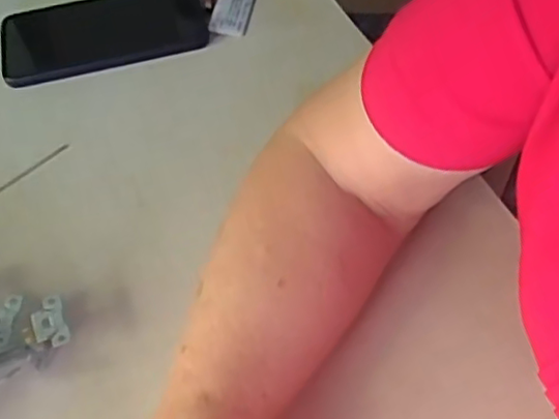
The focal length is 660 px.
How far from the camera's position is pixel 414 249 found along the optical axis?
41.4cm

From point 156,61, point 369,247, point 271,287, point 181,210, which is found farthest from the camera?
point 156,61

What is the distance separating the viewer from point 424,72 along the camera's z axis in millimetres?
324

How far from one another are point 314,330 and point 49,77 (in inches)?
12.29

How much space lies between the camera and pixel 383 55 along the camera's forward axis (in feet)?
1.129

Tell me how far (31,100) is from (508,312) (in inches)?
15.09

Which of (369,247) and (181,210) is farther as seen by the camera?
(181,210)

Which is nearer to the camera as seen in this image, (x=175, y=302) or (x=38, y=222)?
(x=175, y=302)

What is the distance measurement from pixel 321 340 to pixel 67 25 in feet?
1.260

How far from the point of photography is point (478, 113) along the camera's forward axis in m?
0.316

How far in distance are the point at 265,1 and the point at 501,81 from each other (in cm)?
31.1

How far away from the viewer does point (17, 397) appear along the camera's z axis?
0.389 meters

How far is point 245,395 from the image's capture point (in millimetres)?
332

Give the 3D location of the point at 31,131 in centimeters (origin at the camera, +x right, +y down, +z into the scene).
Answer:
(-18.5, -5.8, 48.8)

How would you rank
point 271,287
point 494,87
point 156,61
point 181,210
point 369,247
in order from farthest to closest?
point 156,61 > point 181,210 > point 369,247 > point 271,287 > point 494,87

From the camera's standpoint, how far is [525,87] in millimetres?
298

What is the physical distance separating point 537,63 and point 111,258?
0.293 m

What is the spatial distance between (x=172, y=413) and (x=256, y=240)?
0.098 m

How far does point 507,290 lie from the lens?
0.419 m

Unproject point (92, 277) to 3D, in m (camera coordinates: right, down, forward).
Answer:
(-0.124, 0.045, 0.438)

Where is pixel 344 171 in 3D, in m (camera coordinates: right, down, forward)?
(0.037, -0.022, 0.375)

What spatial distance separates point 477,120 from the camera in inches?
12.53
